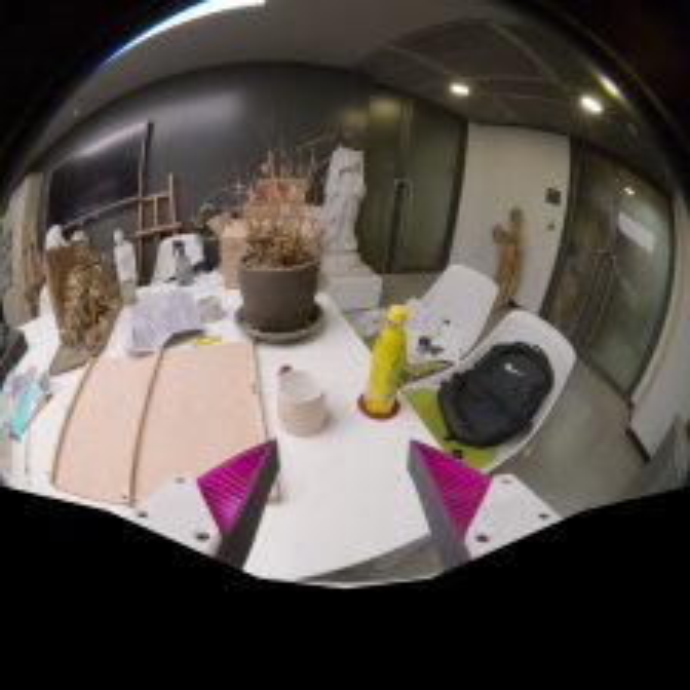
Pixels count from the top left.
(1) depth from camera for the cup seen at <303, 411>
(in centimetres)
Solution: 45 cm
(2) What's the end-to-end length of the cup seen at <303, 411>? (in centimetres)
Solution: 12 cm
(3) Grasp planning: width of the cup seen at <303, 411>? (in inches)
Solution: 3 in
